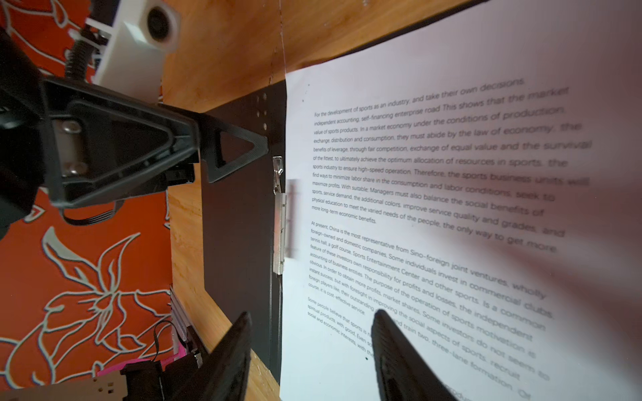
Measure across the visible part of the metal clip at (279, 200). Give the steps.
Actual size ≈ 11.5 cm
Edges: (279, 156), (279, 274)
Size in the image = 274 − 156 = 118 px
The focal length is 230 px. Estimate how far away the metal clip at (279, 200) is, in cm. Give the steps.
Distance = focal length × actual size / size in the image = 230 × 11.5 / 118 = 22.4 cm
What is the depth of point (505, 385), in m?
0.108
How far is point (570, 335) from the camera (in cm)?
9.2
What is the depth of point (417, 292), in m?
0.136
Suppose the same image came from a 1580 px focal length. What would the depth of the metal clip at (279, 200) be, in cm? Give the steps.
Distance = focal length × actual size / size in the image = 1580 × 11.5 / 118 = 154.0 cm
